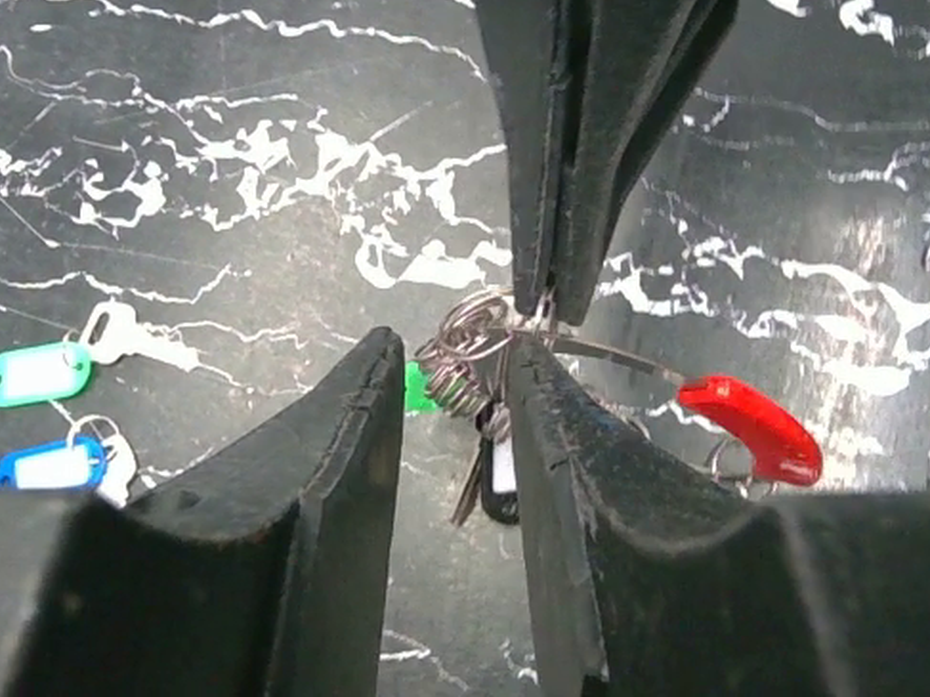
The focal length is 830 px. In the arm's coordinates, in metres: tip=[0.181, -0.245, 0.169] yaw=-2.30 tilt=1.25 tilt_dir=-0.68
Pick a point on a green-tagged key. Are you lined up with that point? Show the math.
Green-tagged key: at (33, 373)
Going straight down, the gripper lands at: (485, 393)
Error right in the image: about -0.198 m
Error up in the image: about 0.034 m
Image right, in the arm's axes = (cos(yaw), sin(yaw)) = (cos(-2.30), sin(-2.30)) = (-0.666, -0.746)
Image up, in the arm's axes = (-sin(yaw), cos(yaw)) = (0.746, -0.666)
Move = error right * image right + error up * image up = -0.198 * (-0.666, -0.746) + 0.034 * (0.746, -0.666) = (0.157, 0.125) m
New position = tip + move = (0.181, -0.245) + (0.157, 0.125) = (0.338, -0.120) m
Length of the move = sqrt(0.157^2 + 0.125^2) = 0.201 m
Lined up (within 0.02 m)? 0.201 >= 0.02, so no
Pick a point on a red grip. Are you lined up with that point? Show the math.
Red grip: at (787, 459)
Going straight down, the gripper lands at: (485, 393)
Error right in the image: about 0.070 m
Error up in the image: about -0.014 m
Image right, in the arm's axes = (cos(yaw), sin(yaw)) = (cos(-2.30), sin(-2.30)) = (-0.666, -0.746)
Image up, in the arm's axes = (-sin(yaw), cos(yaw)) = (0.746, -0.666)
Move = error right * image right + error up * image up = 0.070 * (-0.666, -0.746) + (-0.014) * (0.746, -0.666) = (-0.057, -0.043) m
New position = tip + move = (0.181, -0.245) + (-0.057, -0.043) = (0.124, -0.288) m
Length of the move = sqrt((-0.057)^2 + (-0.043)^2) = 0.071 m
Lined up (within 0.02 m)? 0.071 >= 0.02, so no
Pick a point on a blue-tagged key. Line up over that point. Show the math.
Blue-tagged key: at (62, 466)
Going straight down, the gripper lands at: (485, 393)
Error right in the image: about -0.179 m
Error up in the image: about -0.003 m
Image right, in the arm's axes = (cos(yaw), sin(yaw)) = (cos(-2.30), sin(-2.30)) = (-0.666, -0.746)
Image up, in the arm's axes = (-sin(yaw), cos(yaw)) = (0.746, -0.666)
Move = error right * image right + error up * image up = -0.179 * (-0.666, -0.746) + (-0.003) * (0.746, -0.666) = (0.117, 0.136) m
New position = tip + move = (0.181, -0.245) + (0.117, 0.136) = (0.298, -0.109) m
Length of the move = sqrt(0.117^2 + 0.136^2) = 0.179 m
Lined up already (within 0.02 m)? 0.179 >= 0.02, so no
